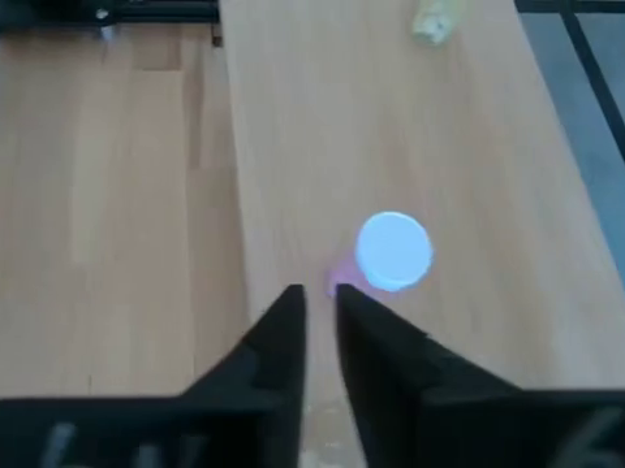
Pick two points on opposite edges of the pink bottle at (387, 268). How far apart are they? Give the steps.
Physical size: about 2.4 cm
Edges: (356, 246), (411, 285)
Apparent size = sqrt((411 - 356)^2 + (285 - 246)^2) = 67 px
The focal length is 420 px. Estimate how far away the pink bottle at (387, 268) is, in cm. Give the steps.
Distance = focal length * physical size / apparent size = 420 * 2.4 / 67 = 15.0 cm
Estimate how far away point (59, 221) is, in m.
0.34
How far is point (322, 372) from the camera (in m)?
0.19
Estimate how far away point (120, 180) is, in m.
0.36
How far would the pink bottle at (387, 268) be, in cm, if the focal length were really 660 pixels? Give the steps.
Distance = focal length * physical size / apparent size = 660 * 2.4 / 67 = 23.6 cm
